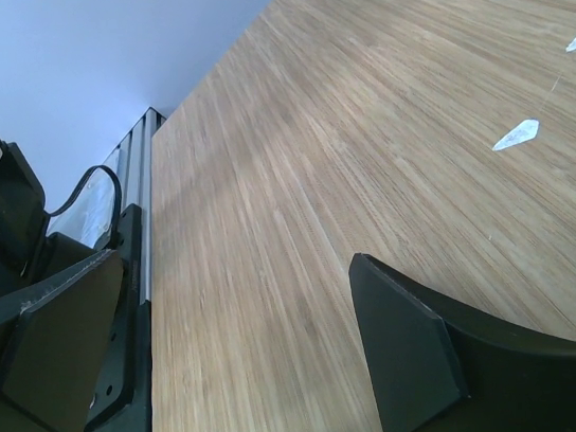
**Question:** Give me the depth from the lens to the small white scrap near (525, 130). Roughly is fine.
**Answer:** 15 cm

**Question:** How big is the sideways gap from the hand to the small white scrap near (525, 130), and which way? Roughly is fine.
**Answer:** 10 cm right

